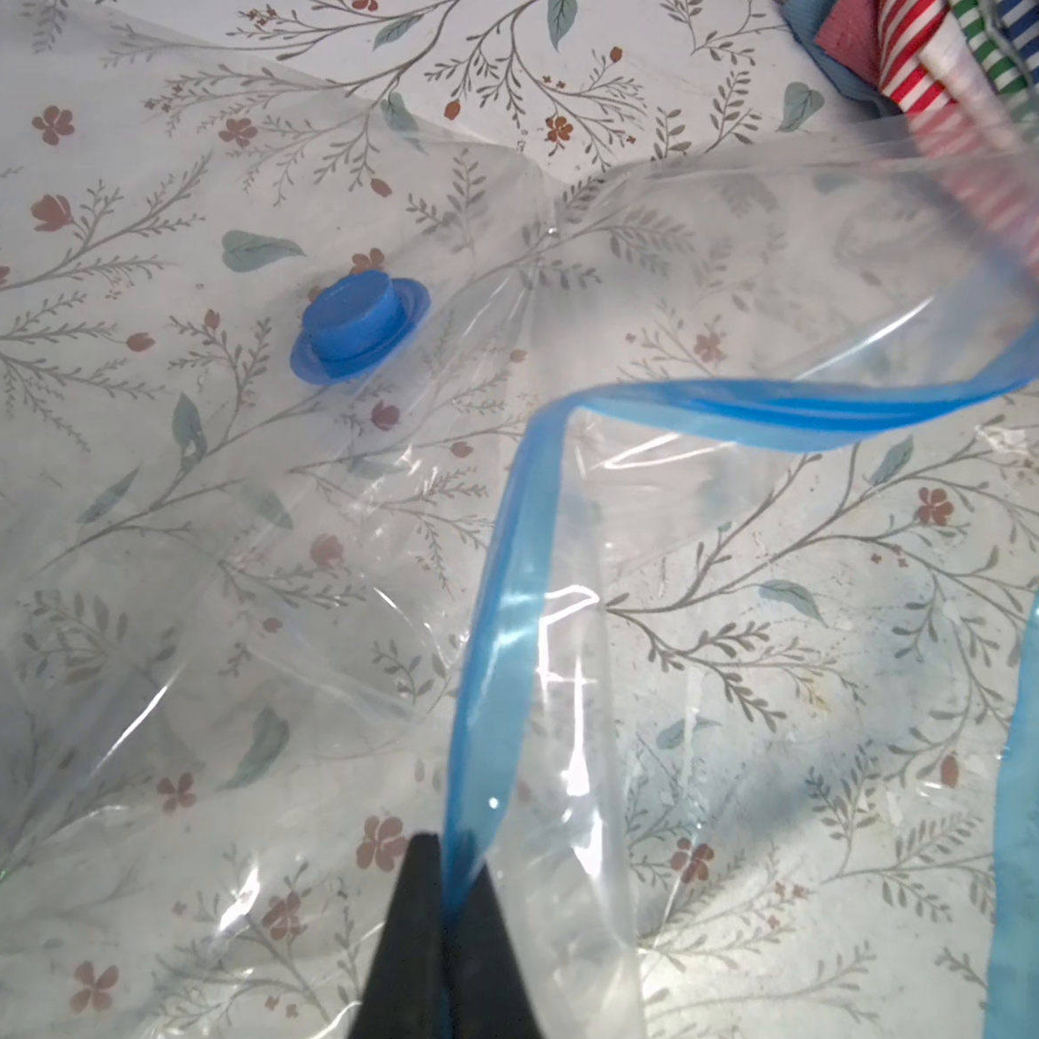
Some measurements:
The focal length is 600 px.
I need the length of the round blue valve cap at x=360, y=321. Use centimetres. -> ~6.0cm
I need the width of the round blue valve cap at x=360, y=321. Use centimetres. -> ~3.3cm
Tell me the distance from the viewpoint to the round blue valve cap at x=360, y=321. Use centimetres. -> ~22.0cm
